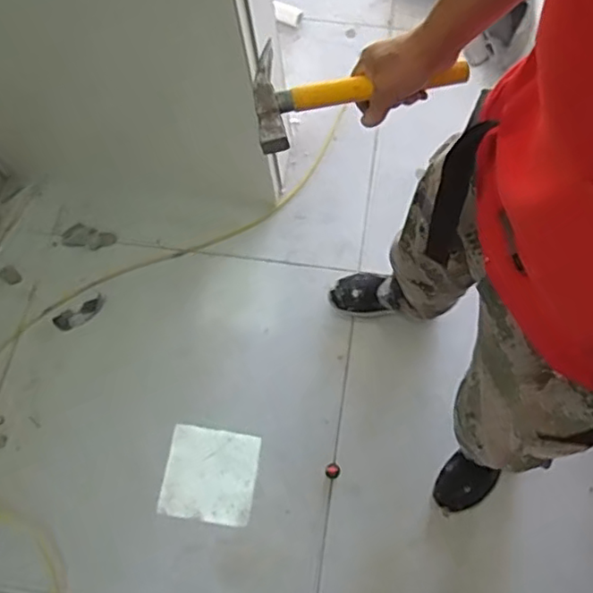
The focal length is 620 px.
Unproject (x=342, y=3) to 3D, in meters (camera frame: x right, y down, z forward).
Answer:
(0.143, -0.914, 1.847)

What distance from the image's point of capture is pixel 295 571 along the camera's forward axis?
4.459ft

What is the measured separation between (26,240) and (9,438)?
49.4cm

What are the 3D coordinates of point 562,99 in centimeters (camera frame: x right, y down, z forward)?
(14.3, -10.5, 31.3)

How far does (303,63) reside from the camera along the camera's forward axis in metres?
1.815

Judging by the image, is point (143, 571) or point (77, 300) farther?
point (77, 300)

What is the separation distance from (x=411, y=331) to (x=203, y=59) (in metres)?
0.932

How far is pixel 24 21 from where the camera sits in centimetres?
144.1

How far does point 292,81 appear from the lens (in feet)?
5.882

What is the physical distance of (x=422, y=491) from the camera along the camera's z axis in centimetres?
137.2

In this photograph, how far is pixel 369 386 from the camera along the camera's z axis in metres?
1.459

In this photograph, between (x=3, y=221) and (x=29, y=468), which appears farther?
(x=3, y=221)

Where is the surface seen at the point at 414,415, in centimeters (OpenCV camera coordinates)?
(27.2, 26.6, 142.3)

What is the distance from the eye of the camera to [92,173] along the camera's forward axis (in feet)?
5.666

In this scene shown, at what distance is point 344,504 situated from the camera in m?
1.384

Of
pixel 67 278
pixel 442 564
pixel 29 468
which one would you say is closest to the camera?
pixel 442 564

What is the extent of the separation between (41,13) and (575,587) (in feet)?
5.578

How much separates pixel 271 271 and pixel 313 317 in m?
0.159

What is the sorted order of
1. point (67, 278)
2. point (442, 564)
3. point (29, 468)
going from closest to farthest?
point (442, 564) < point (29, 468) < point (67, 278)

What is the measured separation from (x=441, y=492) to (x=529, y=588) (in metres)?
0.245

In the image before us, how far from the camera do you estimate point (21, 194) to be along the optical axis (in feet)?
5.560

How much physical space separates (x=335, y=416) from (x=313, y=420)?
5.2 cm

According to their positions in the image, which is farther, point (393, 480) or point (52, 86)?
point (52, 86)
